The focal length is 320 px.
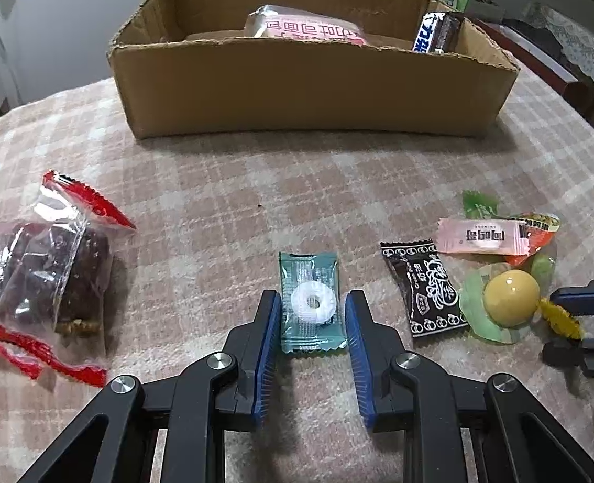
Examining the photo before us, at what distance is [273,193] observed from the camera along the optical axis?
0.163m

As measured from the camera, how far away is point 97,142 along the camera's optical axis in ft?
0.576

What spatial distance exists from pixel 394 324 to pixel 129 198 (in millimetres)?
144

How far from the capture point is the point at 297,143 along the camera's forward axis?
0.604 ft

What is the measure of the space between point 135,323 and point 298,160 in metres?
0.120

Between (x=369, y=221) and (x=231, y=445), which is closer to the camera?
(x=231, y=445)

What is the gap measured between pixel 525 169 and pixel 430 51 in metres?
0.121

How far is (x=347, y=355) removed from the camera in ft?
0.392

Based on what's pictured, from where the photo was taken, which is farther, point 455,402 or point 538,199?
point 538,199

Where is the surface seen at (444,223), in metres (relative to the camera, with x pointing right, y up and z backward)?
(0.078, 0.008, -0.158)

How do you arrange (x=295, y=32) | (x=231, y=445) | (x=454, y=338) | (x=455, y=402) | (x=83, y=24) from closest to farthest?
(x=455, y=402)
(x=231, y=445)
(x=454, y=338)
(x=295, y=32)
(x=83, y=24)

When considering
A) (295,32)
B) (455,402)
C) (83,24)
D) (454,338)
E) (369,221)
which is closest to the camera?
(455,402)

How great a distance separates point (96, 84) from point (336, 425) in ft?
0.975

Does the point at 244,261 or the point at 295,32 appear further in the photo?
the point at 295,32

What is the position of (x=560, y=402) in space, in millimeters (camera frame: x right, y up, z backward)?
(127, -83, -104)

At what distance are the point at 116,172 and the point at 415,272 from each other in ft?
0.548

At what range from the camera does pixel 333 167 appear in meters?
0.176

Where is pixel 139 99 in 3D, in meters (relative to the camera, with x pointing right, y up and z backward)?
(-0.089, 0.076, -0.150)

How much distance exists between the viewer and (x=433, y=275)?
0.426 feet

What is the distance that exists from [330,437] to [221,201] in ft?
0.387

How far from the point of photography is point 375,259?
14.6cm

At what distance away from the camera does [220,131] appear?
18.3 centimetres

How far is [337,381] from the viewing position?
0.374ft
